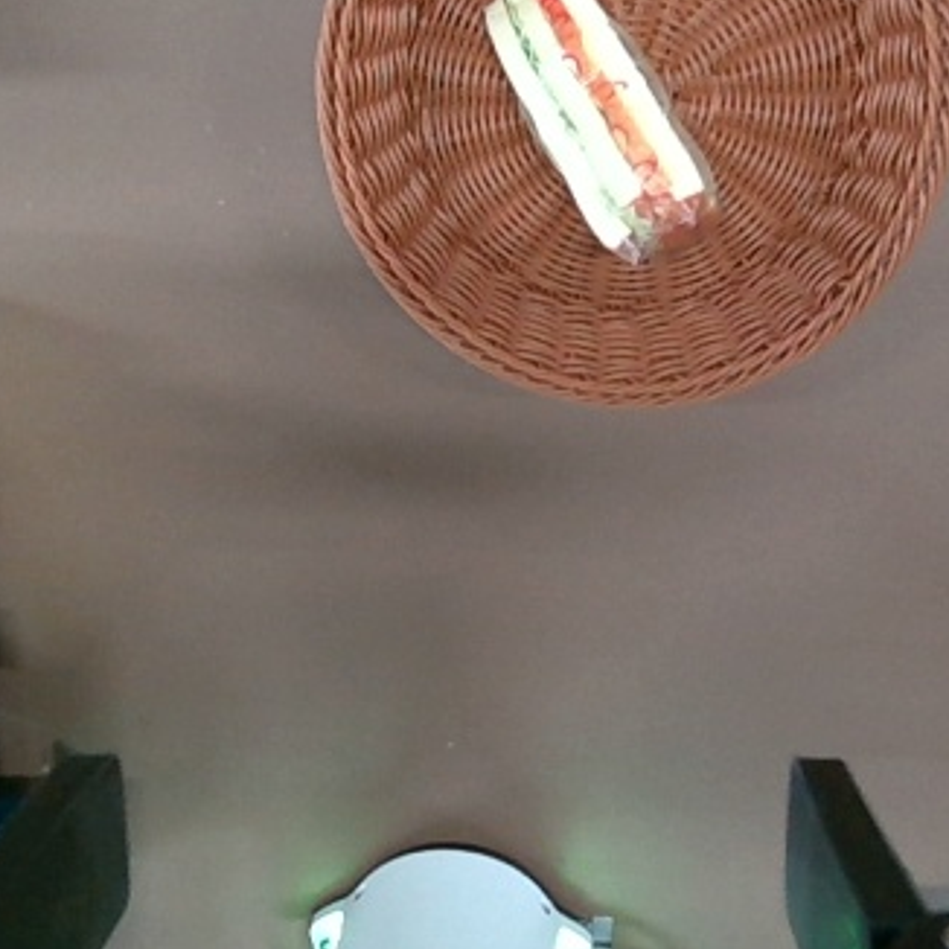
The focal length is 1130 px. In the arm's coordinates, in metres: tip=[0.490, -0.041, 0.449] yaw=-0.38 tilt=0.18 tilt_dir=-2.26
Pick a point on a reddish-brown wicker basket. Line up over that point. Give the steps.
Reddish-brown wicker basket: at (452, 283)
Spot straight below the gripper: (567, 229)
Error right in the image ~ -0.057 m
Error up in the image ~ -0.023 m
Image right, in the arm's axes = (cos(yaw), sin(yaw)) = (cos(-0.38), sin(-0.38)) = (0.929, -0.371)
Image up, in the arm's axes = (-sin(yaw), cos(yaw)) = (0.371, 0.929)
Move = error right * image right + error up * image up = -0.057 * (0.929, -0.371) + (-0.023) * (0.371, 0.929) = (-0.061, 0.000) m
New position = tip + move = (0.490, -0.041) + (-0.061, 0.000) = (0.429, -0.041) m
Distance to move = sqrt((-0.061)**2 + 0.000**2) = 0.061 m
Lined up before the move (within 0.02 m)? 0.061 >= 0.02, so no
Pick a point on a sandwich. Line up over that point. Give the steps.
Sandwich: at (598, 112)
Spot straight below the gripper: (567, 229)
Error right in the image ~ 0.016 m
Error up in the image ~ 0.066 m
Image right, in the arm's axes = (cos(yaw), sin(yaw)) = (cos(-0.38), sin(-0.38)) = (0.929, -0.371)
Image up, in the arm's axes = (-sin(yaw), cos(yaw)) = (0.371, 0.929)
Move = error right * image right + error up * image up = 0.016 * (0.929, -0.371) + 0.066 * (0.371, 0.929) = (0.039, 0.055) m
New position = tip + move = (0.490, -0.041) + (0.039, 0.055) = (0.529, 0.014) m
Distance to move = sqrt(0.039**2 + 0.055**2) = 0.067 m
Lined up before the move (within 0.02 m)? 0.067 >= 0.02, so no
